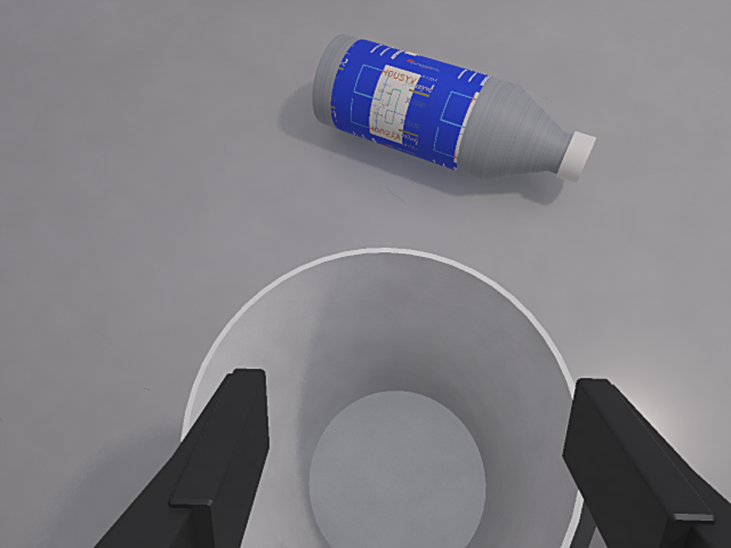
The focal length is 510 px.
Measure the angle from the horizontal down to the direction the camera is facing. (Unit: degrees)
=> 63 degrees
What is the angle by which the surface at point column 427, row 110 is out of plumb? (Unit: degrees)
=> 48 degrees
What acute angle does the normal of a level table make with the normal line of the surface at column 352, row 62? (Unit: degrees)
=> 15 degrees
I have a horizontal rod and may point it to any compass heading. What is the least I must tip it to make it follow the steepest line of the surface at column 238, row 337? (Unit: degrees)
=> 90 degrees
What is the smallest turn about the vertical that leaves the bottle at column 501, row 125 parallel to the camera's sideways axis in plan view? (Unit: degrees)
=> 28 degrees
